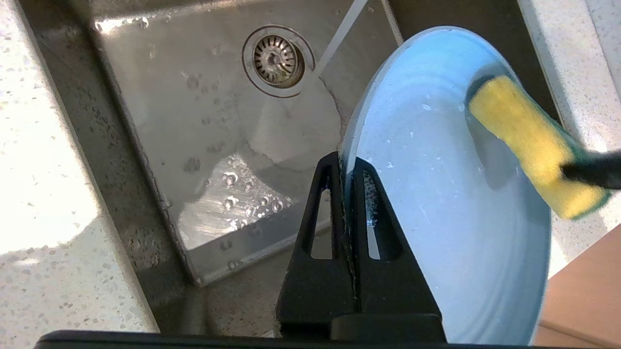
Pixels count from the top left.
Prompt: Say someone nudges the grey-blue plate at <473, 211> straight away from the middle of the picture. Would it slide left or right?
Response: right

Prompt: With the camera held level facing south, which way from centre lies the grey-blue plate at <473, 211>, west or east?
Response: west

